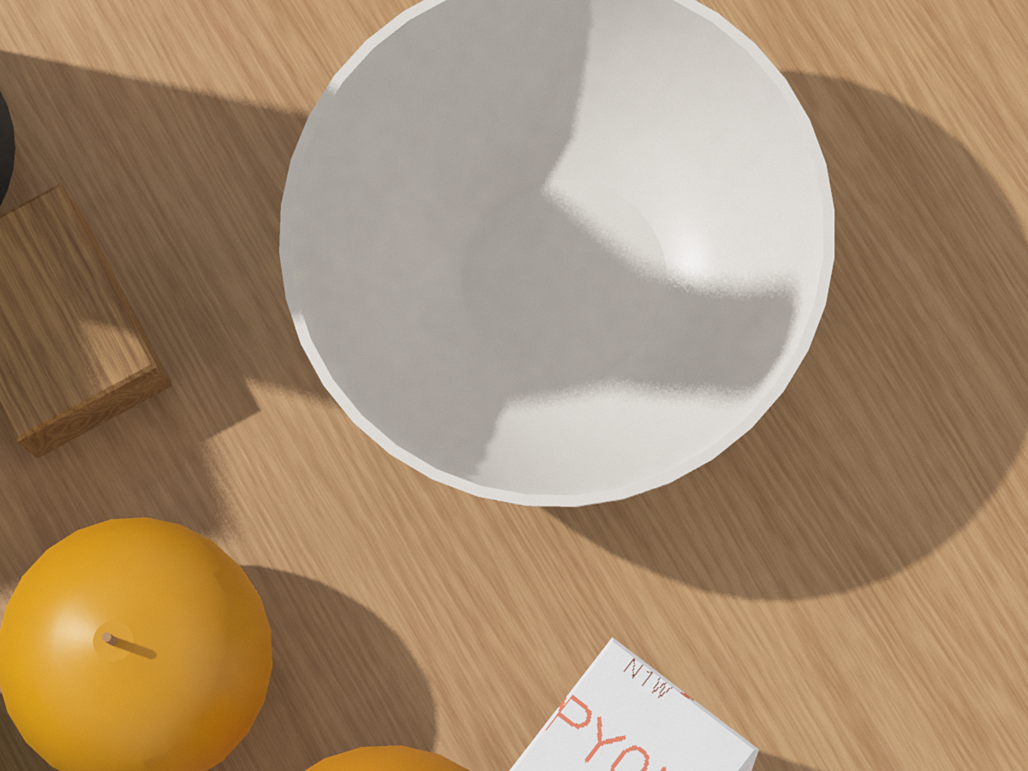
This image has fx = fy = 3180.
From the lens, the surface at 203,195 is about 94.2 cm away.
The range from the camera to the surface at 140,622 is 85.0 cm.
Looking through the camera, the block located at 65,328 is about 90.5 cm away.
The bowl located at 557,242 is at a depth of 93.0 cm.
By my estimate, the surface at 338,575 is 91.9 cm from the camera.
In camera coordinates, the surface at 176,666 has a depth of 85.0 cm.
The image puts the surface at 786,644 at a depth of 90.9 cm.
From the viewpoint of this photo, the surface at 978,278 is 92.6 cm away.
